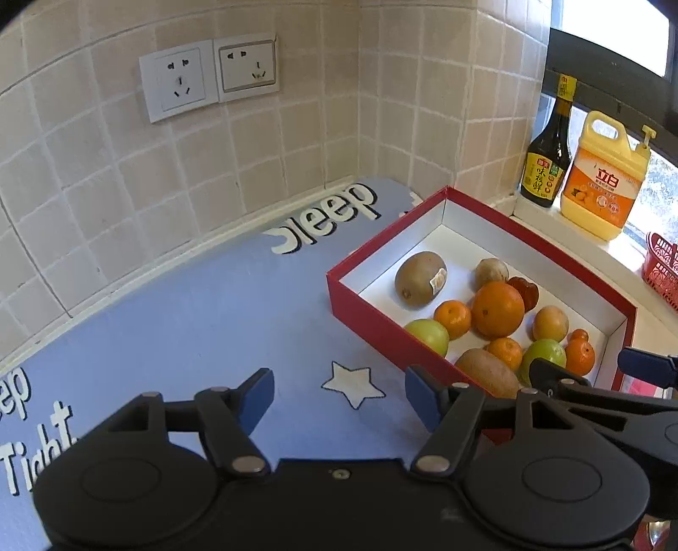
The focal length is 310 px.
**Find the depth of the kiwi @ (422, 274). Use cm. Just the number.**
31.9

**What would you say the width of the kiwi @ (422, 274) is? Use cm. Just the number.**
6.4

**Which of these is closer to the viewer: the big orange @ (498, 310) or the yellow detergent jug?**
big orange

